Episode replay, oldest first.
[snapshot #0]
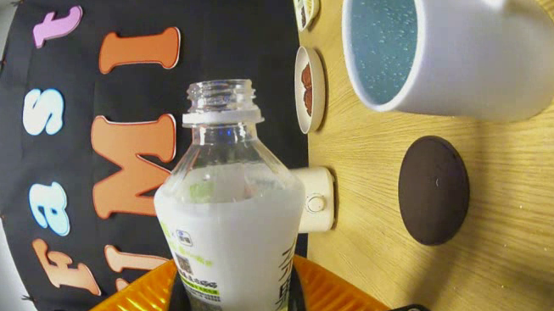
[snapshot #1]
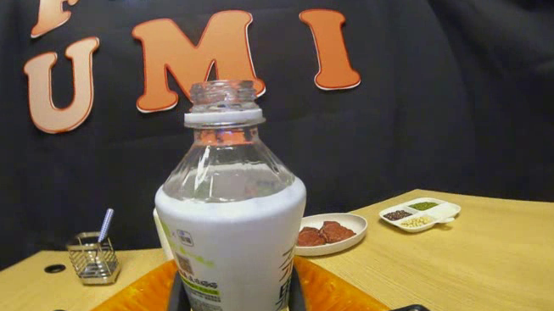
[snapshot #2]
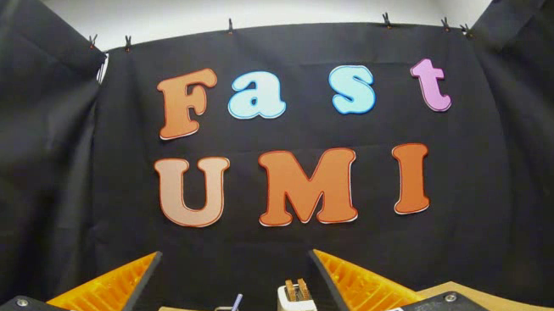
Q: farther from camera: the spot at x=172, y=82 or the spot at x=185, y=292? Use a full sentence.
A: Between the spot at x=172, y=82 and the spot at x=185, y=292, the more distant from the lens is the spot at x=172, y=82.
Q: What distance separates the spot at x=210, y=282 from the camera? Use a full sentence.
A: Relative to the camera, the spot at x=210, y=282 sits at a depth of 83.2 cm.
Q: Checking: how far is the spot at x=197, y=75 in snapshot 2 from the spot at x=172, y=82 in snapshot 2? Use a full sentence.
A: The vector from the spot at x=197, y=75 in snapshot 2 to the spot at x=172, y=82 in snapshot 2 has a length of 10.9 cm.
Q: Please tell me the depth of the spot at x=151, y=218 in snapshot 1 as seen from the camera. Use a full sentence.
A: The estimated depth of the spot at x=151, y=218 in snapshot 1 from the camera is 60.7 cm.
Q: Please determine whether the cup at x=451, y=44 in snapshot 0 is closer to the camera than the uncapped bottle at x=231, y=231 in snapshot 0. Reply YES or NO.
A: YES
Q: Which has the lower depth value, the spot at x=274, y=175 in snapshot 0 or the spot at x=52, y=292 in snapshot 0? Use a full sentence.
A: Between the spot at x=52, y=292 in snapshot 0 and the spot at x=274, y=175 in snapshot 0, the nearer to the camera turns out to be the spot at x=274, y=175 in snapshot 0.
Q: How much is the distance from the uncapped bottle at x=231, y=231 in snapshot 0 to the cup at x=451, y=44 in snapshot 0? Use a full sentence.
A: In the real scene, the uncapped bottle at x=231, y=231 in snapshot 0 and the cup at x=451, y=44 in snapshot 0 are separated by 9.0 cm, point to point.
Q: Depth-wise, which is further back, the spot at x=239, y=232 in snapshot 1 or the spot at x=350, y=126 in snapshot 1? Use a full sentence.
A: Comparing the spot at x=239, y=232 in snapshot 1 with the spot at x=350, y=126 in snapshot 1, the object at greater depth is the spot at x=350, y=126 in snapshot 1.
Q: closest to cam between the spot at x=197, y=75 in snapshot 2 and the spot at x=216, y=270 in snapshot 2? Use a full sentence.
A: Of the spot at x=197, y=75 in snapshot 2 and the spot at x=216, y=270 in snapshot 2, the one in front from the camera's view is the spot at x=216, y=270 in snapshot 2.
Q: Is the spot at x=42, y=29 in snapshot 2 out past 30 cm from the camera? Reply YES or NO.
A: YES
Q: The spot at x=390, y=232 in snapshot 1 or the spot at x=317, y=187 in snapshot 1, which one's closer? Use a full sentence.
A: Of the spot at x=317, y=187 in snapshot 1 and the spot at x=390, y=232 in snapshot 1, nearest the camera position is the spot at x=390, y=232 in snapshot 1.
